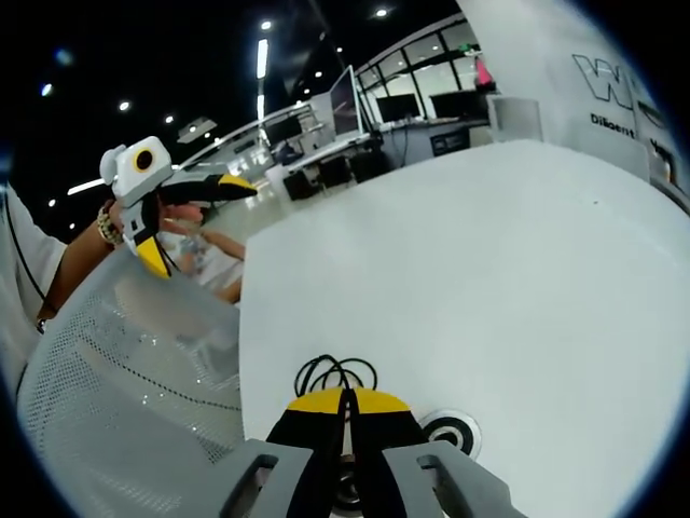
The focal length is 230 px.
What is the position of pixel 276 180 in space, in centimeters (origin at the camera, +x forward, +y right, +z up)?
(346.0, -119.4, 158.6)

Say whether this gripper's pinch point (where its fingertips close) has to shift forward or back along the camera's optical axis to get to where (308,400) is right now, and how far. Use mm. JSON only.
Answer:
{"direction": "back", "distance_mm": 42}

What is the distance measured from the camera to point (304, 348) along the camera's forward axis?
0.655 feet

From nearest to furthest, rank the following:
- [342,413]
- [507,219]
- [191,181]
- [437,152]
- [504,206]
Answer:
1. [342,413]
2. [191,181]
3. [507,219]
4. [504,206]
5. [437,152]

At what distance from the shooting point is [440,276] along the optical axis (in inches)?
8.42

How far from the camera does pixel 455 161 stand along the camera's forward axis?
517 mm

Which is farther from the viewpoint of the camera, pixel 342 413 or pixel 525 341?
pixel 525 341

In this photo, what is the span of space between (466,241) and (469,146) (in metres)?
2.22

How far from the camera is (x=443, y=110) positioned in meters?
2.45

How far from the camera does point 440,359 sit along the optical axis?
148 millimetres

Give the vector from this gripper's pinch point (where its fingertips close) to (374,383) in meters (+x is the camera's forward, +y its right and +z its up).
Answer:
(0.025, 0.015, -0.016)

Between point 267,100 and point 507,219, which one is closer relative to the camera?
point 507,219

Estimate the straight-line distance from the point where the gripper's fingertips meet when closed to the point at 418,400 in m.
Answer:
0.05

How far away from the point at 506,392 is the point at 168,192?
0.37 meters

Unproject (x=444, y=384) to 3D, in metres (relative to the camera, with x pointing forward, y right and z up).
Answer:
(0.132, 0.066, -0.074)

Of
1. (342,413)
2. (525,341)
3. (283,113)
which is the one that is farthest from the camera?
(283,113)

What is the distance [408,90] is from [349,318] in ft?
14.66

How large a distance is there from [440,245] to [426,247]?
1.7 cm

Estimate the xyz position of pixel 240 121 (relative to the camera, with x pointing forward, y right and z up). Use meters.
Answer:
(3.677, -2.294, 3.310)

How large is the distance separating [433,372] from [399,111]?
278.1cm

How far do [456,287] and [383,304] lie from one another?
72 millimetres

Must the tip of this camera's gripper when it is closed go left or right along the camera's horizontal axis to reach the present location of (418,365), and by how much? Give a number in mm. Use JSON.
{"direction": "right", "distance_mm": 48}

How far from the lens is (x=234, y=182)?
0.21 metres

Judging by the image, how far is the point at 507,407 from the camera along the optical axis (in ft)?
0.33

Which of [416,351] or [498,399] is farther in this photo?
[416,351]

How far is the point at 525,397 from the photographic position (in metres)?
0.10

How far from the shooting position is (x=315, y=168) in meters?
3.83
